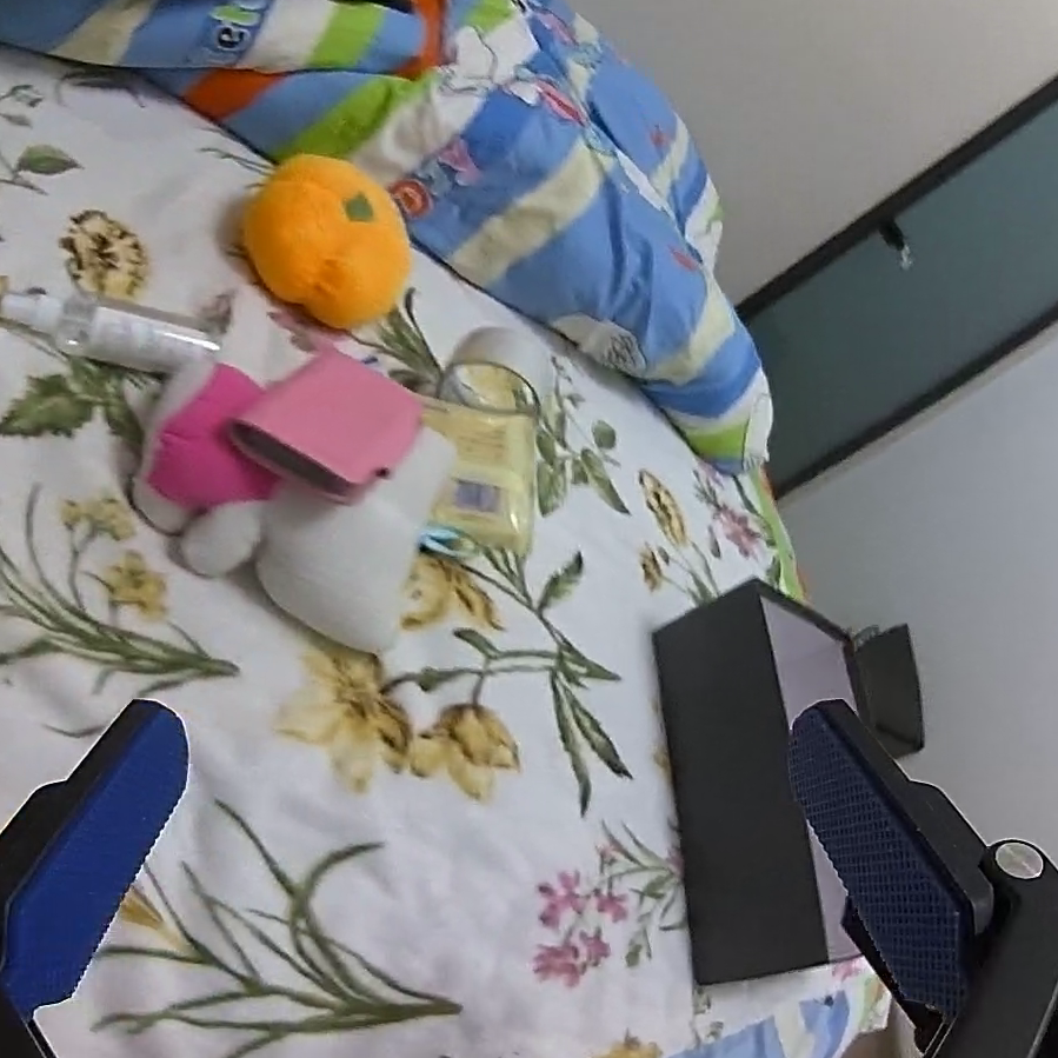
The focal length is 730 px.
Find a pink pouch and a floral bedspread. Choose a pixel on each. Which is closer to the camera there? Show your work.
Pink pouch: pixel (335, 426), depth: about 36.1 cm
Floral bedspread: pixel (388, 973), depth: about 31.0 cm
Compare the depths: 31.0 < 36.1
Closer to the camera: floral bedspread
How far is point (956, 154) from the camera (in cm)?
129.6
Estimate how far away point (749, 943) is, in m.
0.43
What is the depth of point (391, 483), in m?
0.39
